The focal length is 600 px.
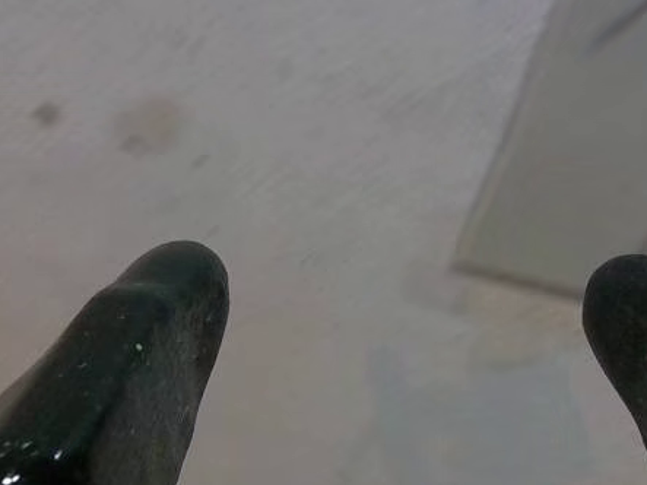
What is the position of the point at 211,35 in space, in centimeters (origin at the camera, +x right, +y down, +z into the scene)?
(-4.4, -8.1, 23.4)

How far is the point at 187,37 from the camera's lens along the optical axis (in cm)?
23.4

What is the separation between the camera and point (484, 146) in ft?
0.84

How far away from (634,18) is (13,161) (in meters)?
0.26

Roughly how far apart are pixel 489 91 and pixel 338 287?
0.373ft

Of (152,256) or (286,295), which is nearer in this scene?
(152,256)

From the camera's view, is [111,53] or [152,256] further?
[111,53]

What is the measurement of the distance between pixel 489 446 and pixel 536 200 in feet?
0.49

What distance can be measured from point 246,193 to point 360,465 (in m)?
0.17

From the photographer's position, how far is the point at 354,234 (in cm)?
27.3

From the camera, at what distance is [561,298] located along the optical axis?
29.0cm

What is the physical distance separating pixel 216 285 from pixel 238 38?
0.542 feet

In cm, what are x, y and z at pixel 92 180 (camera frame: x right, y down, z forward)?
(-9.8, -2.7, 25.9)

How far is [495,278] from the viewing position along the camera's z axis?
0.932ft

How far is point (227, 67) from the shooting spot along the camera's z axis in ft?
0.79

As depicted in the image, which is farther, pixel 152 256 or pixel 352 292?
pixel 352 292

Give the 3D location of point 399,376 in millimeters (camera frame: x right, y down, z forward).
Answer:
(40, 70, 309)

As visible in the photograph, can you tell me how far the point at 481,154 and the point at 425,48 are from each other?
5.3 centimetres

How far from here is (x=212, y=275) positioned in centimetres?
9.6

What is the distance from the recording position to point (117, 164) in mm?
257

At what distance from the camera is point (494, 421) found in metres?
0.33
